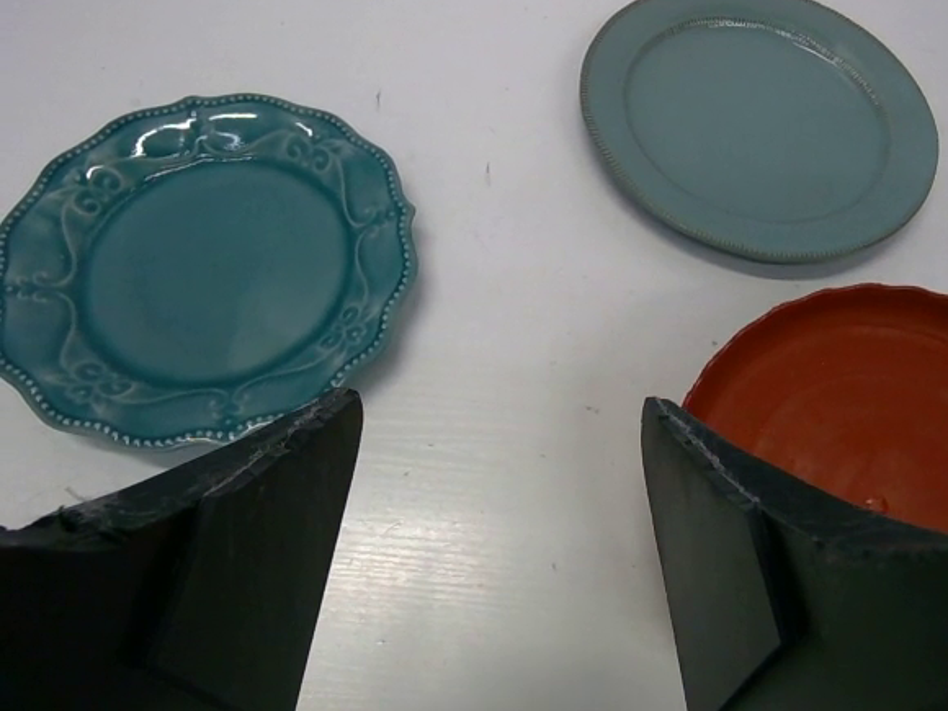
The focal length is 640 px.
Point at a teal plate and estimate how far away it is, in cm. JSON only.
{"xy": [749, 115], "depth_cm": 39.6}
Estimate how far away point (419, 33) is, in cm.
41.7
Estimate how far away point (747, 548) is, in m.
0.078
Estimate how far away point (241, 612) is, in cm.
9.1
